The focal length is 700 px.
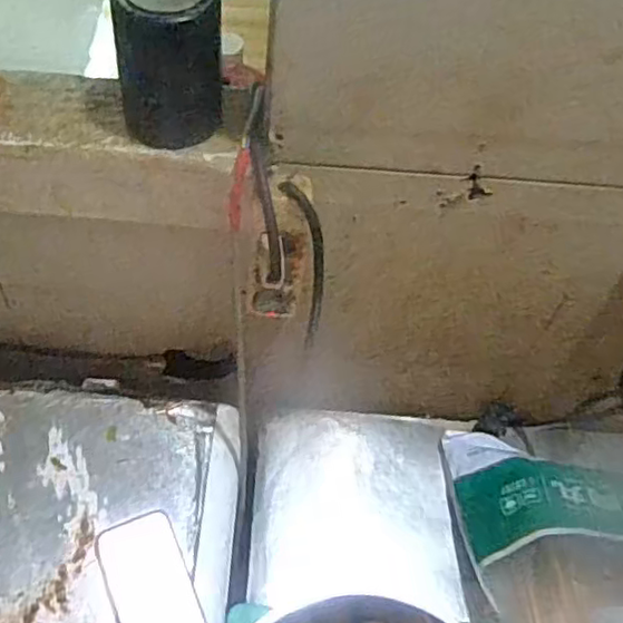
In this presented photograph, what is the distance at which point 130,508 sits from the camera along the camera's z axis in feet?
2.562

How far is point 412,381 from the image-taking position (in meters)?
0.917

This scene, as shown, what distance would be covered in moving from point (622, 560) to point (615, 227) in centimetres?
34.3

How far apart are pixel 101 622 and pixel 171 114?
50.3cm

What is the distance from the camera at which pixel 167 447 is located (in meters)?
0.829

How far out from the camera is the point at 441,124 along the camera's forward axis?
1.957 ft

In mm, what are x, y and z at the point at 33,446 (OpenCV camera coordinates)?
(-330, 160, 814)

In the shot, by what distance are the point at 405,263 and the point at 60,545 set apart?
1.563ft

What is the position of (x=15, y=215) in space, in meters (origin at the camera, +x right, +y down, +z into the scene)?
(-0.306, -0.099, 0.705)

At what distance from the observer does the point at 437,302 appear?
80.1cm

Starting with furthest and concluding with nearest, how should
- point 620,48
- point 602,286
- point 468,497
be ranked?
point 468,497
point 602,286
point 620,48

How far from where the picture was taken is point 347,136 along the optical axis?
607 mm

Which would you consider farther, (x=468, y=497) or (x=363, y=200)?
(x=468, y=497)

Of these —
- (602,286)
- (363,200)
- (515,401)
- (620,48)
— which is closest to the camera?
(620,48)

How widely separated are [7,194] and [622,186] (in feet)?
1.873

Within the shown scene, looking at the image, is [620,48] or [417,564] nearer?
[620,48]

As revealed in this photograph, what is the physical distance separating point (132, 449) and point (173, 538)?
12.0 centimetres

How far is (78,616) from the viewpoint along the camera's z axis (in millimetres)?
703

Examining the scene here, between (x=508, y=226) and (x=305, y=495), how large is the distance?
43.1 centimetres

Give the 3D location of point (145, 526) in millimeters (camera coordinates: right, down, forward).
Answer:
(-184, 238, 770)

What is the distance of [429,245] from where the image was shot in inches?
28.37

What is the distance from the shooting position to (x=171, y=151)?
1.998 ft

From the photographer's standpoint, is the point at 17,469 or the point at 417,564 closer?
the point at 17,469
